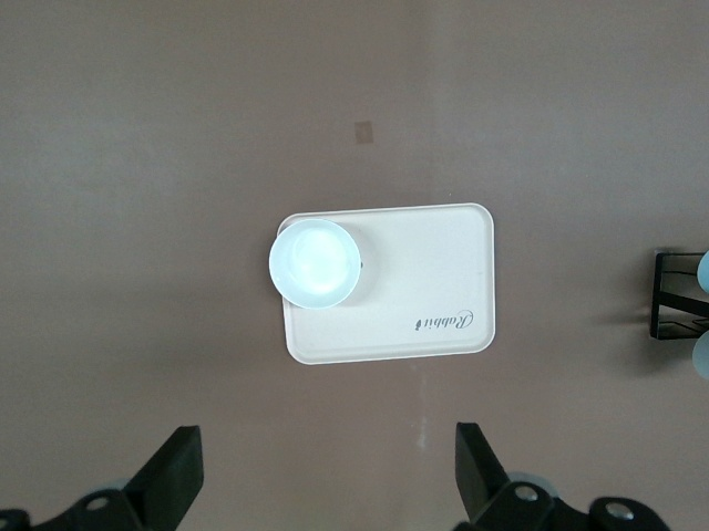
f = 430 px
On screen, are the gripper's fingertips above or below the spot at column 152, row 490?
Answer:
Above.
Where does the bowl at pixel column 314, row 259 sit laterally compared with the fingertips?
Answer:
2.0 inches to the left.
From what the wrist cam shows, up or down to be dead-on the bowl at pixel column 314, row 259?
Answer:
Up.
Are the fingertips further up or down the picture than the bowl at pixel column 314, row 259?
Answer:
Down.
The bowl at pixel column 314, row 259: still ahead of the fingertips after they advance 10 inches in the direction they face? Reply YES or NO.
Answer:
YES.
